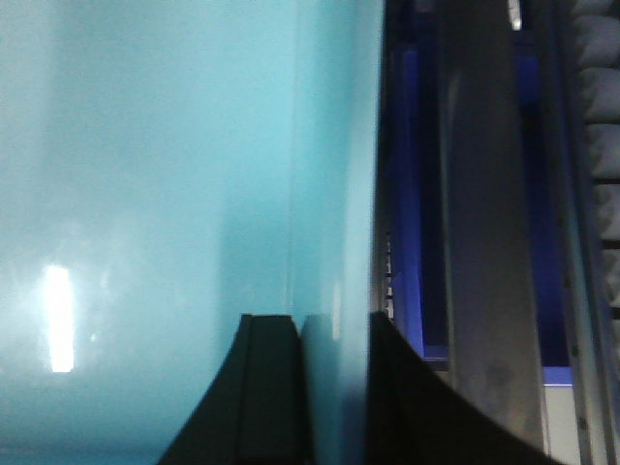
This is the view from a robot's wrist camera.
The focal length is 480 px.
[request] Tell which is farther away: the point at (499, 148) or the point at (62, 196).
[reply] point at (499, 148)
[request] Tell which is farther away: the point at (136, 136) or the point at (452, 449).
[reply] point at (136, 136)
[request] quick q: the point at (286, 138) under 0.1 m from the cam? (Y/N)
[reply] N.
